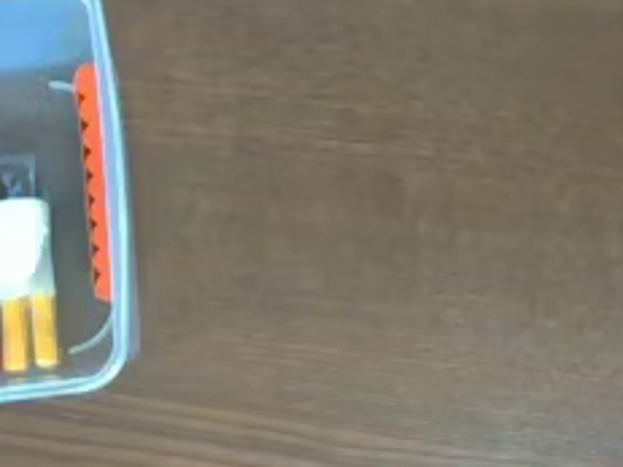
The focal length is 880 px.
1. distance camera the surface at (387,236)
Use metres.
around 0.471 m
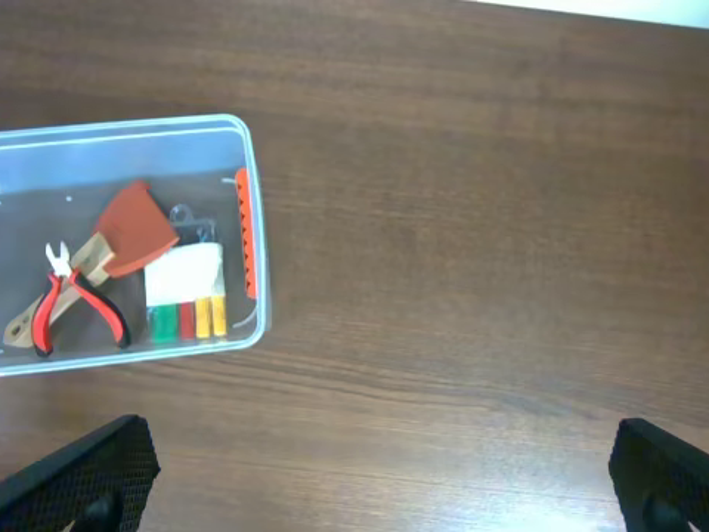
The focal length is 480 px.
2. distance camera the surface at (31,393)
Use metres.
around 0.457 m
